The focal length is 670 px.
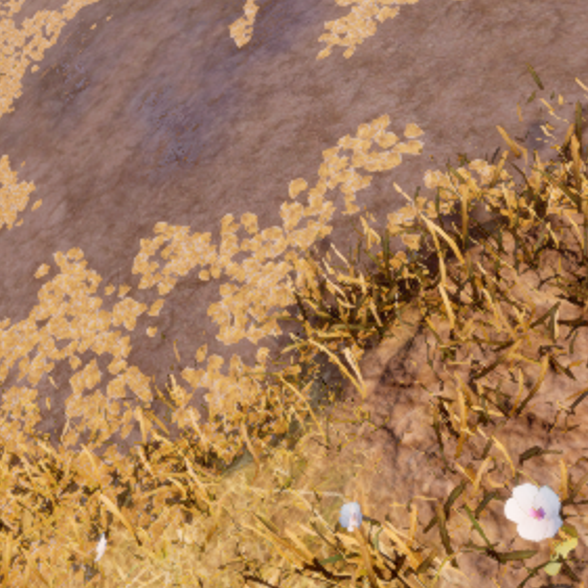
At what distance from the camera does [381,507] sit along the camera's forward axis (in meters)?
3.84

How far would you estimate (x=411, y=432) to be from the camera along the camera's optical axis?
3990 mm

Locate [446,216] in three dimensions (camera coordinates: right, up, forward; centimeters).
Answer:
(107, 60, 523)

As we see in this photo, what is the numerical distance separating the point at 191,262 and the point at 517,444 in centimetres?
316

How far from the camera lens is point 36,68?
9.05 meters

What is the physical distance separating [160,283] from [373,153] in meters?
2.18

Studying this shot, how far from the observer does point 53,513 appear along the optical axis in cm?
521

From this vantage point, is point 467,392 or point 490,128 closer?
point 467,392

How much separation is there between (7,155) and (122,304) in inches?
141

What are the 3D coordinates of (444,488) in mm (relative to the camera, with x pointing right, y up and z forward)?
(709, -952, 3755)

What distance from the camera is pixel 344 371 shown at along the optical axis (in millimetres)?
4308

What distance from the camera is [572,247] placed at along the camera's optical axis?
4.54m

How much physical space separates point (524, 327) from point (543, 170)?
145 centimetres

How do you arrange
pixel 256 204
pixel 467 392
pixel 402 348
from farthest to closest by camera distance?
pixel 256 204
pixel 402 348
pixel 467 392

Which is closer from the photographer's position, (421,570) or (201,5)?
(421,570)

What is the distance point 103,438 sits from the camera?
216 inches

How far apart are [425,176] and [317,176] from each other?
36.9 inches

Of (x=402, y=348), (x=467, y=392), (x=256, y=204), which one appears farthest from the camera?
(x=256, y=204)

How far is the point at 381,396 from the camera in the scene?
4256 millimetres

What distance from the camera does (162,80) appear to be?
7.56 m

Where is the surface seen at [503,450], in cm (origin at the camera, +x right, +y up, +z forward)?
(93, -70, 351)

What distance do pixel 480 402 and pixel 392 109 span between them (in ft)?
9.83

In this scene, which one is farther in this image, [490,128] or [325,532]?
[490,128]
